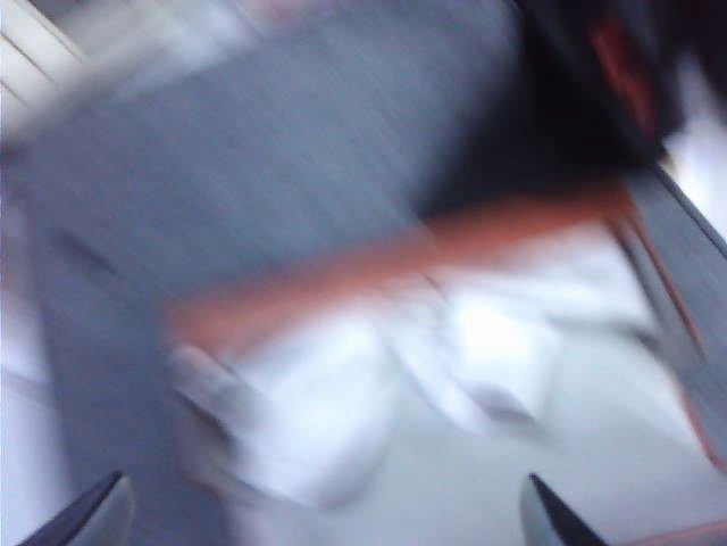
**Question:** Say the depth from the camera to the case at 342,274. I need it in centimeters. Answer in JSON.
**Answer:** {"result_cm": 17}

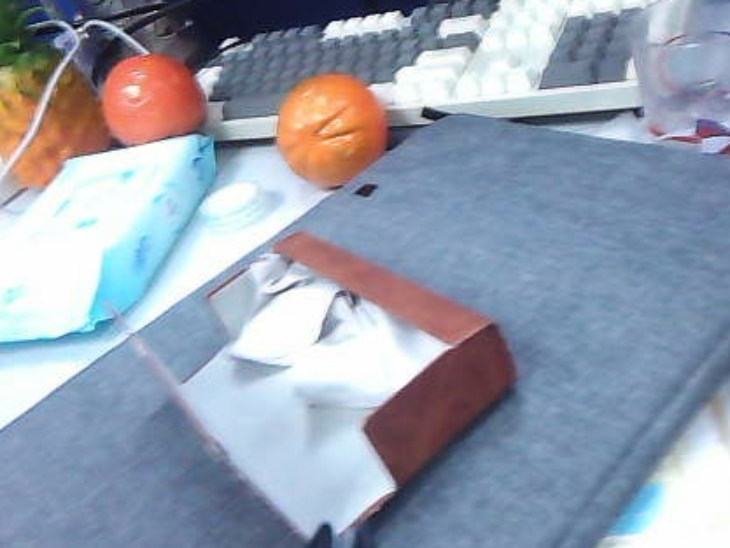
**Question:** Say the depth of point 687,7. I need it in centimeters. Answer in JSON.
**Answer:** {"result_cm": 43}

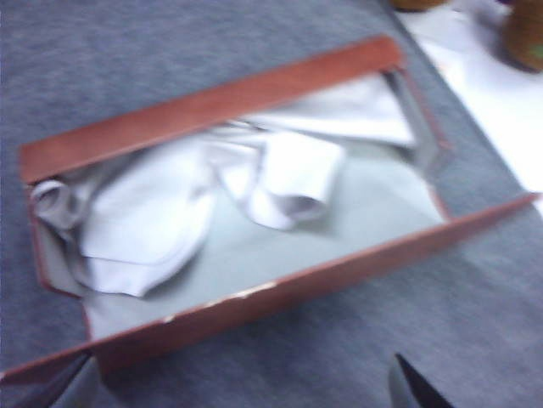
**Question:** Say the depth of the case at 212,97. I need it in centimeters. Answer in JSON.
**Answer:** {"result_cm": 15}

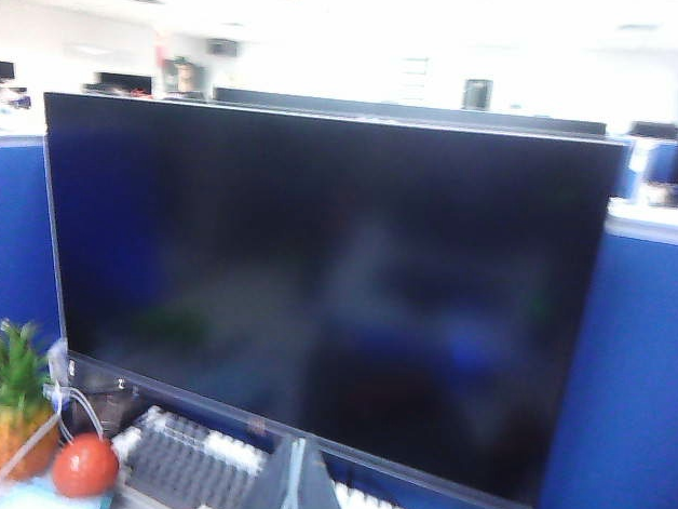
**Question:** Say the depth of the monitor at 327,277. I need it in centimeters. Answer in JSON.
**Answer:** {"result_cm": 48}

